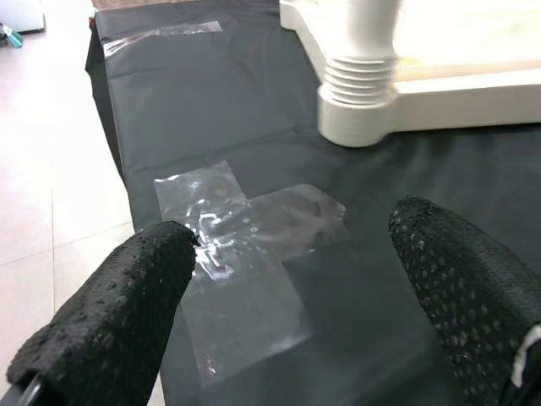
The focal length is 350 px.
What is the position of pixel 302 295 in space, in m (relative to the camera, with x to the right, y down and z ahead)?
(0.014, 0.044, 0.163)

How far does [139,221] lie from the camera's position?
197mm

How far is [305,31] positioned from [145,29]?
0.210m

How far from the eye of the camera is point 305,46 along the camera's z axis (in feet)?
1.244

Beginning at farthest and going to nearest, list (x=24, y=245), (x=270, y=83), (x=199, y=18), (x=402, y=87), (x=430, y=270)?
(x=24, y=245)
(x=199, y=18)
(x=270, y=83)
(x=402, y=87)
(x=430, y=270)

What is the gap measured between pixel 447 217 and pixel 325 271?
95 millimetres

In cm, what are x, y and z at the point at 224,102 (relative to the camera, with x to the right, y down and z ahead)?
(-4.1, -8.5, 29.2)

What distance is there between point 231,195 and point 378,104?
0.116m

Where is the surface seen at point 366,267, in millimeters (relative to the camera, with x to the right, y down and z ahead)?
(47, 32, 170)

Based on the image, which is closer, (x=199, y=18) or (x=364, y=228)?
(x=364, y=228)

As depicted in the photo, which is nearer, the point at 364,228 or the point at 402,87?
the point at 364,228

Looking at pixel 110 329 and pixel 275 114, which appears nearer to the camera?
pixel 110 329

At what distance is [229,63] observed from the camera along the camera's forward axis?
13.96 inches

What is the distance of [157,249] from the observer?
3.08 inches

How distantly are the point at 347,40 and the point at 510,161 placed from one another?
136mm

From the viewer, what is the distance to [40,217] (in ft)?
3.441

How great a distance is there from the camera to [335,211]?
0.201 meters

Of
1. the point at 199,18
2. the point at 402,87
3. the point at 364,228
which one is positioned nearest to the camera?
the point at 364,228

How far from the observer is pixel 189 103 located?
291 millimetres

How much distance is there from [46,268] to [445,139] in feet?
3.363

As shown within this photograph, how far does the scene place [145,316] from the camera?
0.068 meters

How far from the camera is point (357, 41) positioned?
208 millimetres

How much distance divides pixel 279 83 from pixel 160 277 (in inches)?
10.87
